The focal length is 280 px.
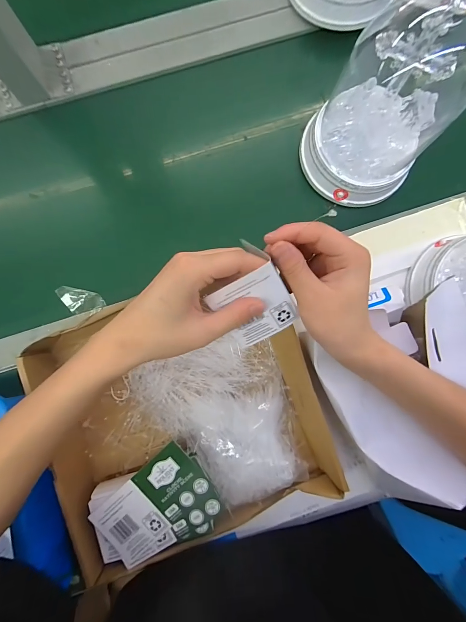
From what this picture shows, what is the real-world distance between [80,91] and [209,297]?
394 millimetres

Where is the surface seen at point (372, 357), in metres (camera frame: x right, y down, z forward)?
(0.120, 0.040, 0.240)

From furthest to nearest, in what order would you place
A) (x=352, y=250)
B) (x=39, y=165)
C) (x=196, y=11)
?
(x=39, y=165) > (x=196, y=11) > (x=352, y=250)

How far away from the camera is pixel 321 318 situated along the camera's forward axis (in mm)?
235

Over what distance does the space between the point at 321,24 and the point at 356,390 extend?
499 mm

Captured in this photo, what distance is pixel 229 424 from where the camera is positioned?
34.4cm

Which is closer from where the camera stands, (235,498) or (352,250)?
(352,250)

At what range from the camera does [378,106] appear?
0.349 meters

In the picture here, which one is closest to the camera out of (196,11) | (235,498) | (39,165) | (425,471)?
(425,471)

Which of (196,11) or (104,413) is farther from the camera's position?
(196,11)

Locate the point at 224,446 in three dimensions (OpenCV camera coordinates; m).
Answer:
(-0.010, 0.161, 0.331)

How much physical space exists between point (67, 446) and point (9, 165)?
24.47 inches

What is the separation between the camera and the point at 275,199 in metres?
0.457

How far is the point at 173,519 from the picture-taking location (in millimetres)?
312

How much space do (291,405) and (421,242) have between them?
28.8 centimetres

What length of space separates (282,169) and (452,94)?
0.205 meters

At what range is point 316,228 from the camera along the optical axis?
0.733 ft

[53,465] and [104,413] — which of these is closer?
[53,465]

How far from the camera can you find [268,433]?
342 millimetres

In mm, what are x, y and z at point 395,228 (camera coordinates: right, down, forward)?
(223, -112, 384)

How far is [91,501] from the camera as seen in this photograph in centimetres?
31.8

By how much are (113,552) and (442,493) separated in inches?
14.03

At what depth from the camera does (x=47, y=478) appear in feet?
0.991
